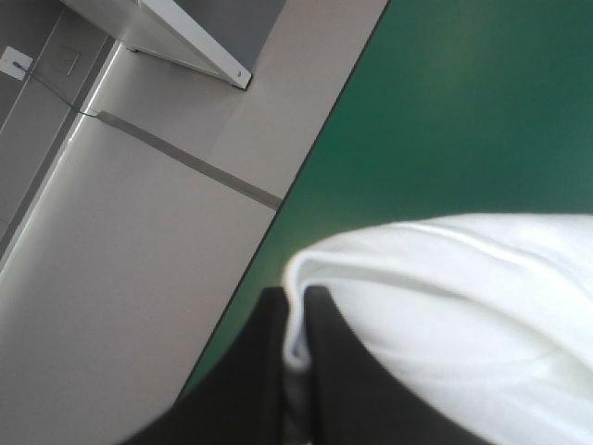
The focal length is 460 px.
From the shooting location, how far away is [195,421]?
64mm

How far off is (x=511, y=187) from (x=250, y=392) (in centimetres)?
22.7

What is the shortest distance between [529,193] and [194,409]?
235 millimetres

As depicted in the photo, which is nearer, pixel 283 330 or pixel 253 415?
pixel 253 415

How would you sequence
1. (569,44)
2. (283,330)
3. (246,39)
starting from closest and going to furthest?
(283,330) → (569,44) → (246,39)

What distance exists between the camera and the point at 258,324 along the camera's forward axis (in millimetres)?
95

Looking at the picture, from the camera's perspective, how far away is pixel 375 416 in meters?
0.064

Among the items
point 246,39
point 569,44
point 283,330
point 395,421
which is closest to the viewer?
point 395,421

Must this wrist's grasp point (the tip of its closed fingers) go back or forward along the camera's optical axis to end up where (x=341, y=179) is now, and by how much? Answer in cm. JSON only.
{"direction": "forward", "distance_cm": 18.2}

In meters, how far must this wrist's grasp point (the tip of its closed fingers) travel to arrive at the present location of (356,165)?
0.192

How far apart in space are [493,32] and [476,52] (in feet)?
0.048

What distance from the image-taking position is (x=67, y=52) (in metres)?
1.025

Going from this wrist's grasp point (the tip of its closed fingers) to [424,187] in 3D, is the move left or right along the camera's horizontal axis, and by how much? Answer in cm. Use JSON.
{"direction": "right", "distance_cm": 7.8}

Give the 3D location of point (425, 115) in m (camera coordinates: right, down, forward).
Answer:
(0.083, -0.053, 0.288)

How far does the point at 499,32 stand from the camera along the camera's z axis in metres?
0.280

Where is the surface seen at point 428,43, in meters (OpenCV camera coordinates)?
(0.088, -0.102, 0.299)

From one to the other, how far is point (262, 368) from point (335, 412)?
1.8cm

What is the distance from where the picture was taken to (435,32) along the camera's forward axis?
298 mm

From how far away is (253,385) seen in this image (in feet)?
0.243

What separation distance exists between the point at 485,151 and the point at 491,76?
0.047m

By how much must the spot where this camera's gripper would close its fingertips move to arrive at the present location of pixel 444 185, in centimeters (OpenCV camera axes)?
(8.8, -4.0, 15.2)

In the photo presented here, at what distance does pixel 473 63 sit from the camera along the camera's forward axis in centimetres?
28.3

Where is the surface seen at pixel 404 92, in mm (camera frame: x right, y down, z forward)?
(72, -70, 298)

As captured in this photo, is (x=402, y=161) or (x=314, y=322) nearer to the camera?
(x=314, y=322)

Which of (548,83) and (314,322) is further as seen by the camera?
(548,83)

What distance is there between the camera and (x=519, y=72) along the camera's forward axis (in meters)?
0.269

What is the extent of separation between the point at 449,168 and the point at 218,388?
0.231m
